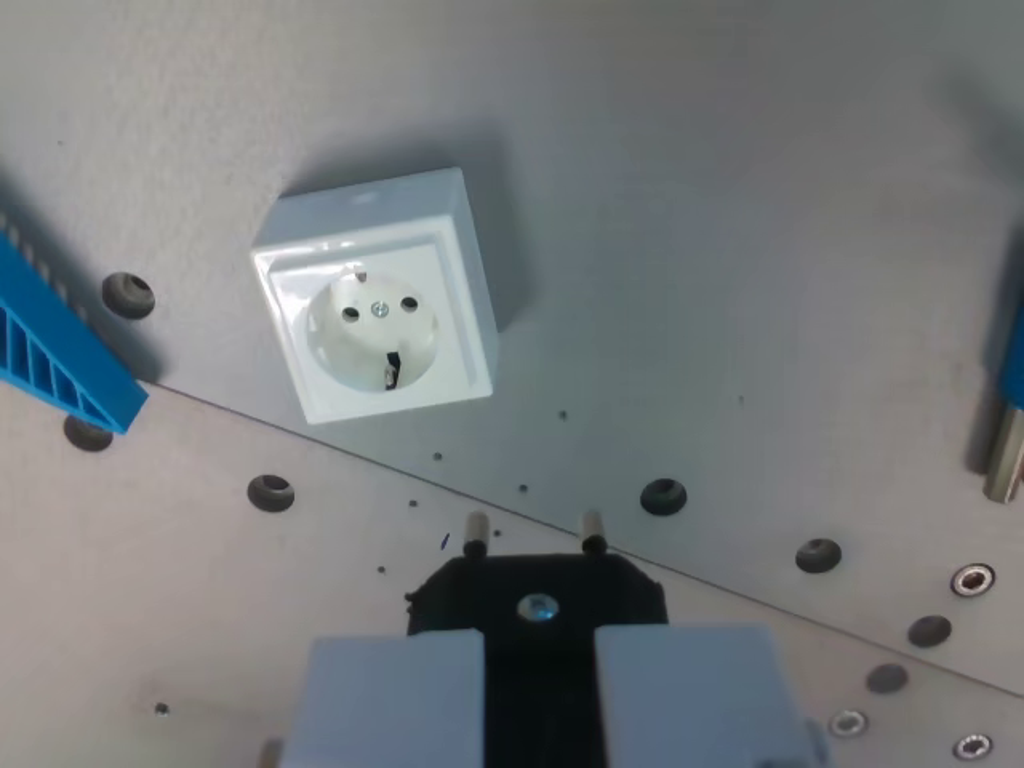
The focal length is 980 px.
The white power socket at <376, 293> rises 0.051 m from the table.
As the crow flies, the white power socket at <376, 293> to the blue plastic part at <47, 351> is 0.109 m.
